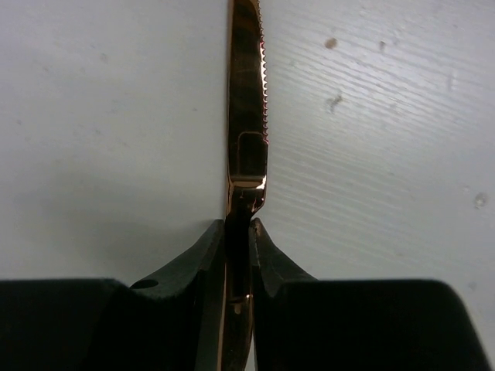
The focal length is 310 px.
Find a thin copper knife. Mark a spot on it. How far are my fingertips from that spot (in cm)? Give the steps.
Where the fingertips would meet: at (238, 227), depth: about 14.9 cm
Thin copper knife: at (246, 88), depth: about 13.6 cm
Ahead = object depth - fingertip depth = 13.6 - 14.9 = -1.3 cm
Right of the fingertips: about 0.4 cm
Down from the fingertips: about -6.3 cm
Distance = sqrt(ahead^2 + right^2 + down^2) = sqrt((-1.3)^2 + 0.4^2 + (-6.3)^2) = 6.4 cm
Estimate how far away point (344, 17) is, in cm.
13.7
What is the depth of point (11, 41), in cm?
13.6
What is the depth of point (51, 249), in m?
0.148
